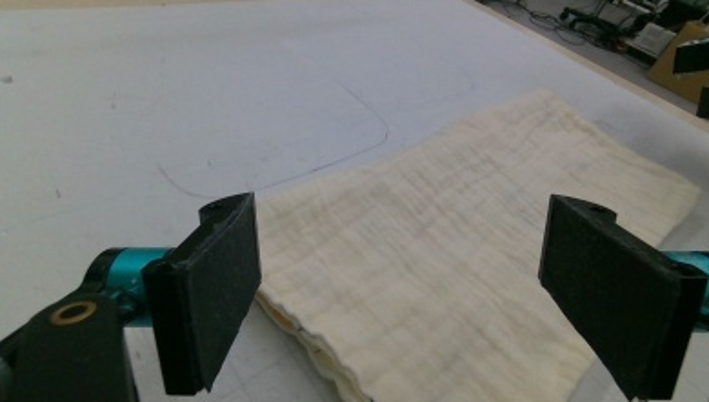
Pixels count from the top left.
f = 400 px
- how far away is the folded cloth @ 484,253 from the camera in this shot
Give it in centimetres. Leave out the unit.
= 21
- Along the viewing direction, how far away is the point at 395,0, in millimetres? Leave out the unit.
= 482
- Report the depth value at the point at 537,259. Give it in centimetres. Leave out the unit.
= 21
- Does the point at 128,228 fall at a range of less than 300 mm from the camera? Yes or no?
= Yes.
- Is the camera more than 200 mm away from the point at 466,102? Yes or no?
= Yes.
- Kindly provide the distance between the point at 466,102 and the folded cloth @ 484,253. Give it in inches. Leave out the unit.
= 6
